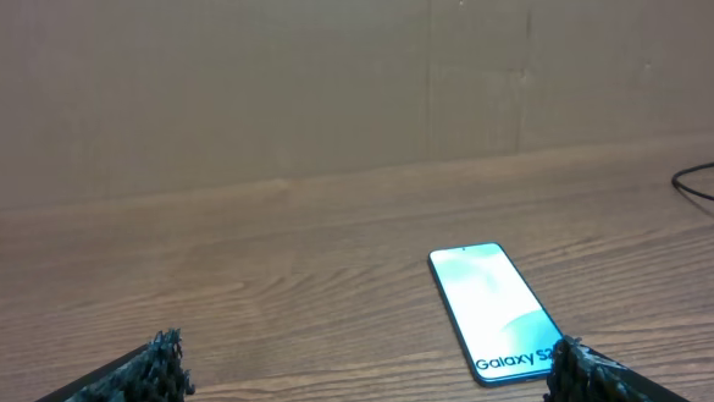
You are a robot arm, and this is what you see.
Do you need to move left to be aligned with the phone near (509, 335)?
No

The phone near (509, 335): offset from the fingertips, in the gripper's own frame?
Right: 107 millimeters, down: 141 millimeters, forward: 164 millimeters

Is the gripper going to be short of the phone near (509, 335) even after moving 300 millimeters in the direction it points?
No

